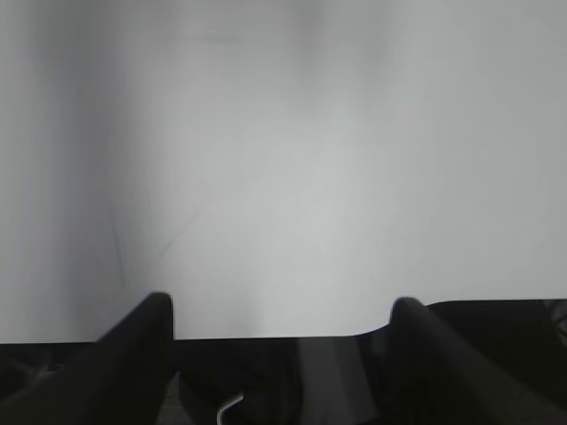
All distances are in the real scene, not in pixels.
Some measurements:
Pixel (516, 98) to pixel (479, 55), how far? Roughly is fine.
about 0.03m
Which object lies further away from the lens, pixel (479, 55) or pixel (484, 281)?
pixel (484, 281)
How far is pixel (484, 281) located from pixel (546, 2)? Roughly is fine.
about 0.15m
Which object, pixel (47, 282) or pixel (546, 2), has more distance to the camera?
pixel (47, 282)
